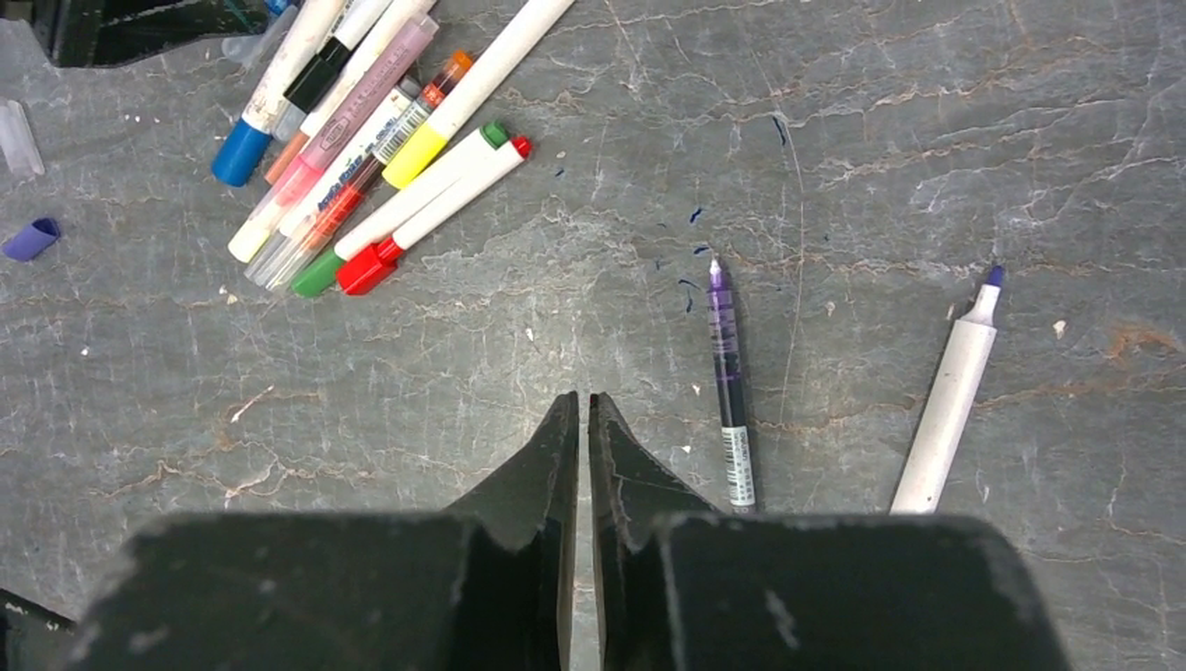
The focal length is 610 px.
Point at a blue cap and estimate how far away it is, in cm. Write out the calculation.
Pixel: (241, 154)
Edge pixels: (224, 182), (255, 129)
Apparent span = sqrt((255 - 224)**2 + (182 - 129)**2) = 61 px
Real span ~ 3.0 cm
Distance = focal length * real span / apparent span = 610 * 3.0 / 61 = 30.0 cm
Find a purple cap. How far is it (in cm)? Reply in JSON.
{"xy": [38, 236], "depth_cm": 32.8}
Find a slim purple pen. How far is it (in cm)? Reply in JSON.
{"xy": [722, 320], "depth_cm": 22.5}
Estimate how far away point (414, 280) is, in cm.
27.0
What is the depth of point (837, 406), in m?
0.222
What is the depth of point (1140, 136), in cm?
19.1
